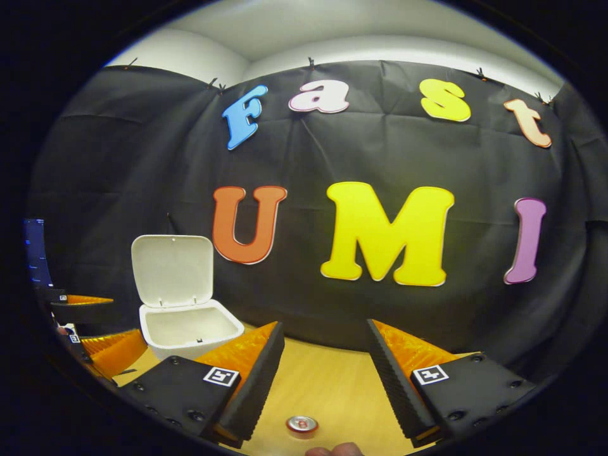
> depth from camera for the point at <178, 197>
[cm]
About 87.6cm from the camera.
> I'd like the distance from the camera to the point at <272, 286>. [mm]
About 652mm from the camera.
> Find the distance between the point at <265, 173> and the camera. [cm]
It's about 68.4cm away.
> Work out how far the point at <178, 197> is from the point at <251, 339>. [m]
Somewhere around 1.000m.
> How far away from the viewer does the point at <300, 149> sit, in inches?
25.2in from the camera.
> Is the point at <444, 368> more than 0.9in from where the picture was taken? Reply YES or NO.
YES
